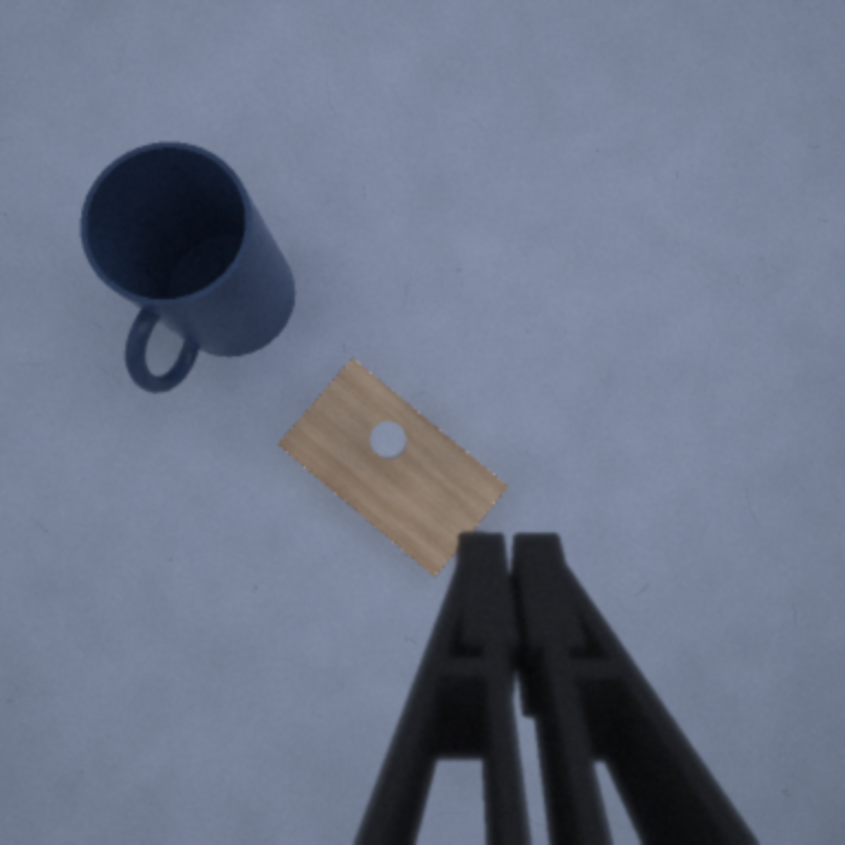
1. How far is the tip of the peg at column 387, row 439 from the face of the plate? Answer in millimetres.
29 mm.
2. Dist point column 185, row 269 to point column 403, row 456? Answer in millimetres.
182 mm.
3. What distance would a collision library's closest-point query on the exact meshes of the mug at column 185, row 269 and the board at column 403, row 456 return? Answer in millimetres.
47 mm.
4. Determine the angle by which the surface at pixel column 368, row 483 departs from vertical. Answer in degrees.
90 deg.
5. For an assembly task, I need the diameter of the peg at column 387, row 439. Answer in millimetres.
20 mm.
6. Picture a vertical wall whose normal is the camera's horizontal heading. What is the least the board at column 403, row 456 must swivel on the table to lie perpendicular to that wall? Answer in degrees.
48 deg.
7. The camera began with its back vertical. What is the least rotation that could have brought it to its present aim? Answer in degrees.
83 deg.
